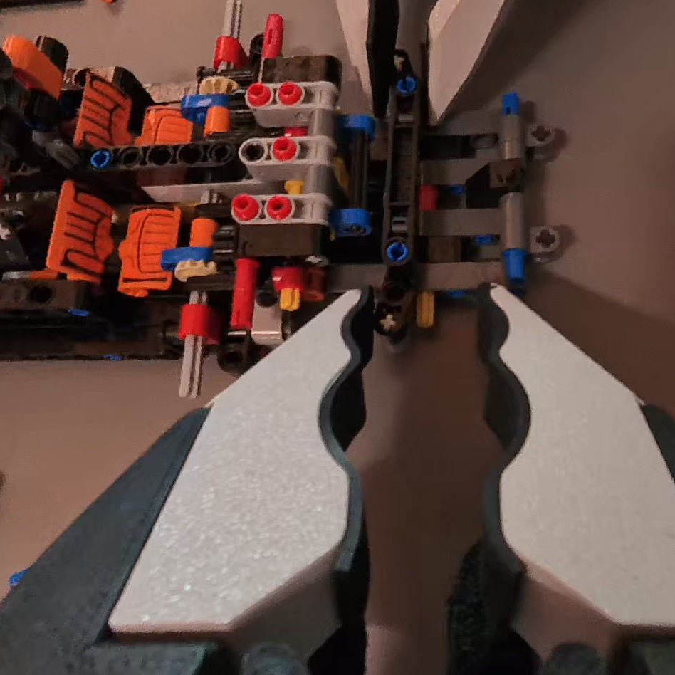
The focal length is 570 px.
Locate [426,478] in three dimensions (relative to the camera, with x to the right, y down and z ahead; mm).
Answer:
(26, 39, 152)

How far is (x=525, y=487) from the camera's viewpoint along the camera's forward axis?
7.5 cm

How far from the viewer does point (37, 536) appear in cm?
17.6

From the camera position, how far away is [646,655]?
0.177ft

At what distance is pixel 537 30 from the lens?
0.175m

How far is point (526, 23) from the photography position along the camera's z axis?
17.6cm

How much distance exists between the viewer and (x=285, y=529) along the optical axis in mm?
75

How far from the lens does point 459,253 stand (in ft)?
0.508

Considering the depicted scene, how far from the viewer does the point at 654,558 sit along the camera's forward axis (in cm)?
6.3

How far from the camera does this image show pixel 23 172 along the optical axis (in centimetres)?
15.9
